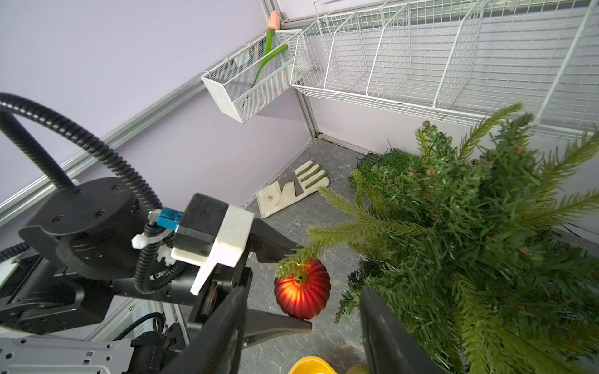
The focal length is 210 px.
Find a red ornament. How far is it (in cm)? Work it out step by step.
Pixel: (302, 292)
Opposite edges: (280, 305), (329, 280)
Span in the image = √((329 - 280)² + (305 - 280)²) = 55 px
Real span ≈ 4.9 cm
Distance from the camera = focal length · real span / span in the image = 210 · 4.9 / 55 = 18.7 cm
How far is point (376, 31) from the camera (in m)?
0.446
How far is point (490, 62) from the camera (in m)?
0.348
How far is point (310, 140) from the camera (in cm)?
89.8
